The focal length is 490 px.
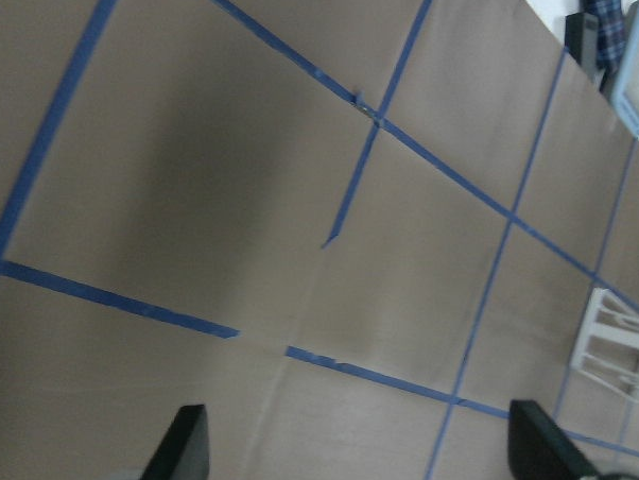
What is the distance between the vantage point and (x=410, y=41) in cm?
46.1

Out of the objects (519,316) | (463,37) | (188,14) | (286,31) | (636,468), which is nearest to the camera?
(188,14)

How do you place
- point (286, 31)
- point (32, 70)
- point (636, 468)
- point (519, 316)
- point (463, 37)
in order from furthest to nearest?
point (636, 468)
point (519, 316)
point (463, 37)
point (286, 31)
point (32, 70)

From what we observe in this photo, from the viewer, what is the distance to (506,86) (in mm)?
525

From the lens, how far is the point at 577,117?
0.584 meters

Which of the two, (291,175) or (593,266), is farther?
(593,266)

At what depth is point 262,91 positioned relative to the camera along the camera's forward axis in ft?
1.307

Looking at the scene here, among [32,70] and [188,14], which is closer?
[32,70]

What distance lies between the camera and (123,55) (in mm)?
348

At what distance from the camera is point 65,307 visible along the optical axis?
346mm

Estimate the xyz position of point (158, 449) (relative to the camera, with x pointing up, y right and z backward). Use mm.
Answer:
(-52, -40, -121)

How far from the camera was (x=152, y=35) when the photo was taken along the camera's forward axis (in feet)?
1.166

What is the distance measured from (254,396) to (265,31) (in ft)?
0.993

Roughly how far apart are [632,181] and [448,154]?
31.7cm

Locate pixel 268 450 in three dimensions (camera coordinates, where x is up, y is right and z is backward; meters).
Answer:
(-0.184, -0.045, -0.431)

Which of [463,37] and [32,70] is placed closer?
[32,70]

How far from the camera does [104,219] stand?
352 millimetres

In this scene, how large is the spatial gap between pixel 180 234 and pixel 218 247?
0.031 metres

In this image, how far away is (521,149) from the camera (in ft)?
1.786

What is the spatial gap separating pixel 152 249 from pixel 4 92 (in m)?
0.139

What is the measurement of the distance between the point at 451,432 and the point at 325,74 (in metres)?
0.391

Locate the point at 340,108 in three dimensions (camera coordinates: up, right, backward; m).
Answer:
(0.115, 0.018, -0.433)

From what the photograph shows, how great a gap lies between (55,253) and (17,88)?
0.111 meters
